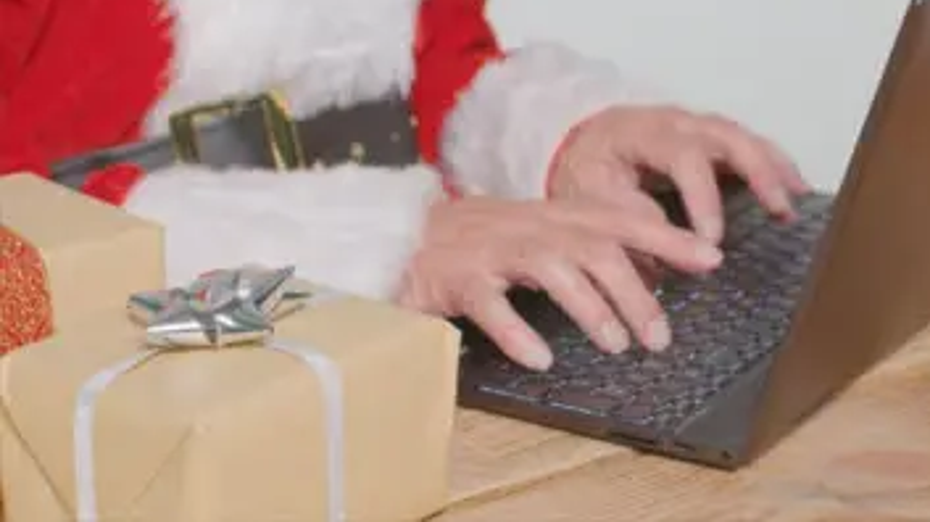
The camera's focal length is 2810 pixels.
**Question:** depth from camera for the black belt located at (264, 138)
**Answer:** 162.3 centimetres

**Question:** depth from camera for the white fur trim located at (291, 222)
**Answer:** 150.1 centimetres

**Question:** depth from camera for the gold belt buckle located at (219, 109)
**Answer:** 160.1 centimetres

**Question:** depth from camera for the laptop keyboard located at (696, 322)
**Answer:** 150.6 centimetres

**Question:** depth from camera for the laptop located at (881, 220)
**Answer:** 134.6 centimetres

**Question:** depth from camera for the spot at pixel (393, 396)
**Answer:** 126.4 centimetres

